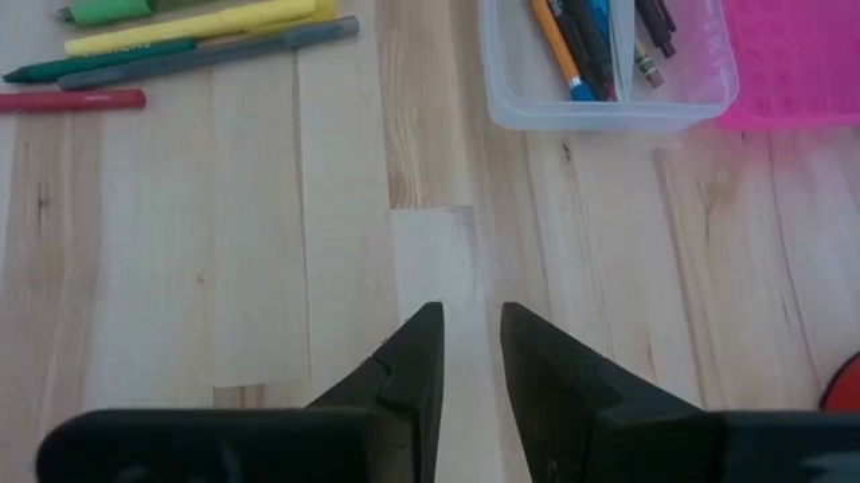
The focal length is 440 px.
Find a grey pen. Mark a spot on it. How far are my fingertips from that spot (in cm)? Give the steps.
Where the fingertips would meet: pixel (473, 320), depth ≈ 10.9 cm
Grey pen: pixel (312, 34), depth ≈ 23.6 cm
Forward = object depth − fingertip depth = 23.6 − 10.9 = 12.7 cm
Right of the fingertips ≈ -7.5 cm
Down from the fingertips ≈ -13.4 cm
Total distance = √(forward² + right² + down²) = √(12.7² + (-7.5)² + (-13.4)²) = 19.9 cm
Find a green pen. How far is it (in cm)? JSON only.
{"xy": [40, 73], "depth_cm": 21.1}
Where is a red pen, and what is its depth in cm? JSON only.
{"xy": [90, 99], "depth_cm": 21.2}
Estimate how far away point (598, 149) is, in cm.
25.0
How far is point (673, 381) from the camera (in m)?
0.229
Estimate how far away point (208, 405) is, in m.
0.196
